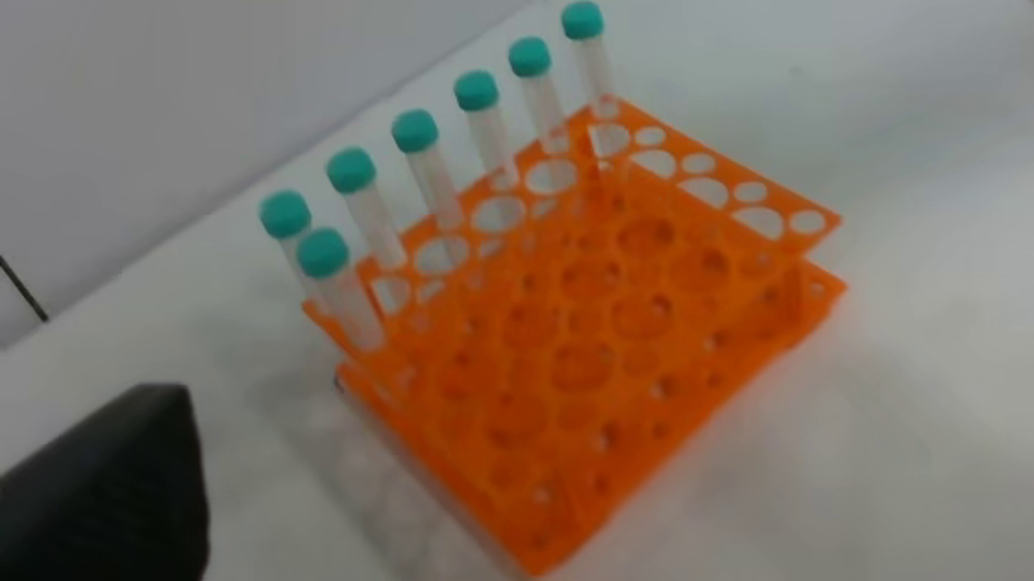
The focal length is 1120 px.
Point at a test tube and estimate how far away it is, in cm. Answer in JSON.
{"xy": [339, 306], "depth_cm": 40.2}
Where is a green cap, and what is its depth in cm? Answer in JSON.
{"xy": [285, 215], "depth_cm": 43.9}
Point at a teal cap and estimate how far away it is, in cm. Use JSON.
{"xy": [413, 130], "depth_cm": 47.4}
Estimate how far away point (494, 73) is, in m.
0.67
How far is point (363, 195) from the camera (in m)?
0.47
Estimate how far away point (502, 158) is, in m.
0.51
